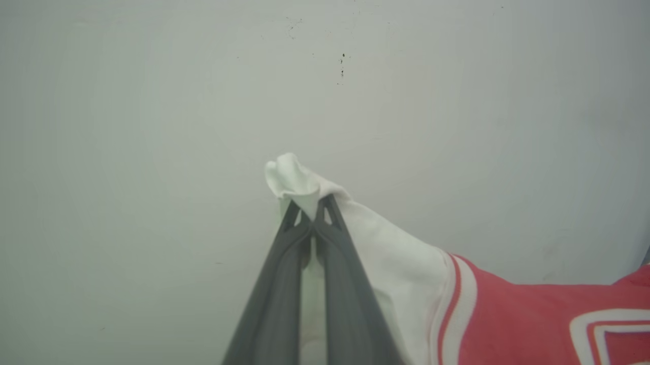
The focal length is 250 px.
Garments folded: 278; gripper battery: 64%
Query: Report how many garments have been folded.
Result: 278 garments have been folded.
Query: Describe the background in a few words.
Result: Pale surface with dark specks
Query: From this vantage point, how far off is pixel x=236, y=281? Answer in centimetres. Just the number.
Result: 45
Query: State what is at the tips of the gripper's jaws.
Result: White part of a cloth
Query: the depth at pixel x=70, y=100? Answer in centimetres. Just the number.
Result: 35
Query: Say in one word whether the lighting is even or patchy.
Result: Even
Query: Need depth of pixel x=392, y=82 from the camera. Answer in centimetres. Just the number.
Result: 43
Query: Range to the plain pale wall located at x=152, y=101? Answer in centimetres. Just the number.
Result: 37
